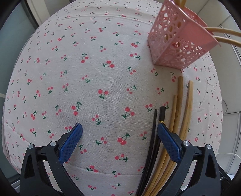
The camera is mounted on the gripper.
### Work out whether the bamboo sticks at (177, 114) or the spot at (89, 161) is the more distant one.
The bamboo sticks at (177, 114)

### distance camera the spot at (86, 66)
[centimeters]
12.6 cm

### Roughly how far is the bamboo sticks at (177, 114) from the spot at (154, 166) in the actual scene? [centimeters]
9.1 cm

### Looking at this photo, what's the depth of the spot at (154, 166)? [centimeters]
11.1 cm

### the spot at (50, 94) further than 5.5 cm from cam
Yep

